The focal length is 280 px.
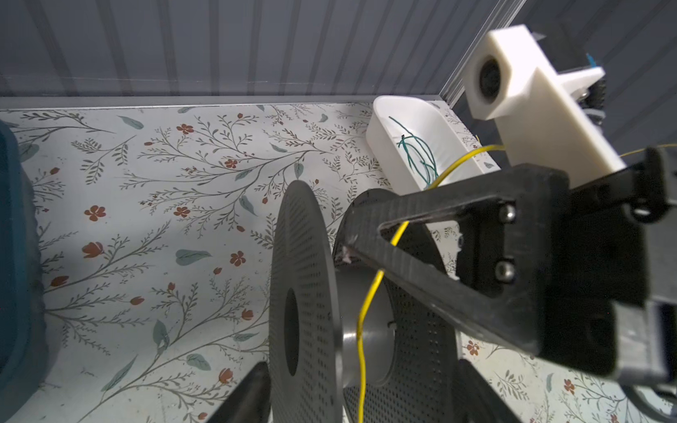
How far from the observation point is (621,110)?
47.8 cm

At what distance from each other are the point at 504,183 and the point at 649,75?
2.035 feet

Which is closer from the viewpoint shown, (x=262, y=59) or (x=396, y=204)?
(x=396, y=204)

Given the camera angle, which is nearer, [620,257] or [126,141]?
[620,257]

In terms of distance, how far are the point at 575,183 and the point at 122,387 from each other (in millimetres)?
335

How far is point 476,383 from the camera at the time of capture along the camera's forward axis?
0.076m

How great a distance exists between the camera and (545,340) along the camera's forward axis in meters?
0.087

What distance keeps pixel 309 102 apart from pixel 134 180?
30.7 cm

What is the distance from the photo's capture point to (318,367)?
0.122 metres

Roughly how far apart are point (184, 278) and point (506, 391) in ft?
1.307

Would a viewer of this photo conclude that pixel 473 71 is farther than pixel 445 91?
No

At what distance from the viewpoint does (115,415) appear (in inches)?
8.87

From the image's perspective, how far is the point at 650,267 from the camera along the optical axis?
0.068 metres

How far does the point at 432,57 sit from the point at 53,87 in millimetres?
658

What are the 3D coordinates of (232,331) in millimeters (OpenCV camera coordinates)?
(-103, 110, 280)

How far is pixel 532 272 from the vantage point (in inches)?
3.63

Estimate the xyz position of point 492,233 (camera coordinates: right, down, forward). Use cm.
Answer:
(6.3, 0.8, 10.7)

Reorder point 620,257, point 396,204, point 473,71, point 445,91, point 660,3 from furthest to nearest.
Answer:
point 445,91
point 660,3
point 473,71
point 396,204
point 620,257

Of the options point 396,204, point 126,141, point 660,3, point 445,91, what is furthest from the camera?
point 445,91

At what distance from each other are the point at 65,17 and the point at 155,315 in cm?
32.2

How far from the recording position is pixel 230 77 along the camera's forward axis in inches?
18.41

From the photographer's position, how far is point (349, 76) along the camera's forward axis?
57.4 cm

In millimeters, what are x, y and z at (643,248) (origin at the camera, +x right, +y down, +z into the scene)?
(85, 10, 70)
